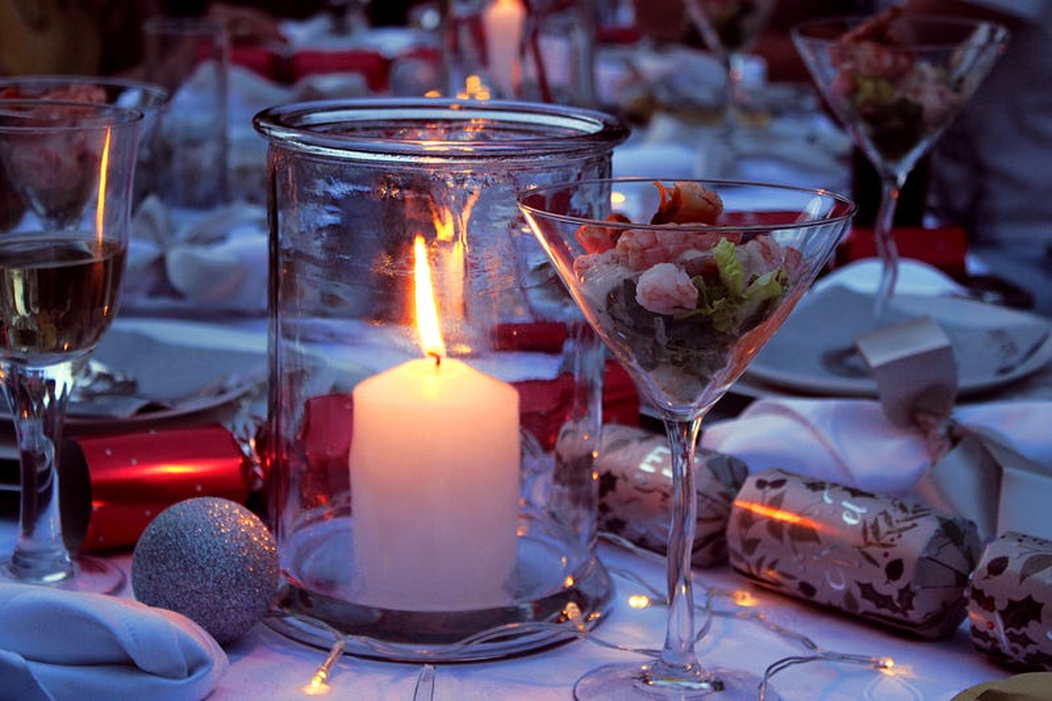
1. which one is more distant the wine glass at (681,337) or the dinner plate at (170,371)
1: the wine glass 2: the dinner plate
2
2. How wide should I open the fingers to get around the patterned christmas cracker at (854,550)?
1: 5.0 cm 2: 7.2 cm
1
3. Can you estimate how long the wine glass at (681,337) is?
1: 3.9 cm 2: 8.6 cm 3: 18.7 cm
3
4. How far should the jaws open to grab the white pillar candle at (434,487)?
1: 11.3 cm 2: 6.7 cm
2
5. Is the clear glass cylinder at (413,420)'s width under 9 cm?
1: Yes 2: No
2
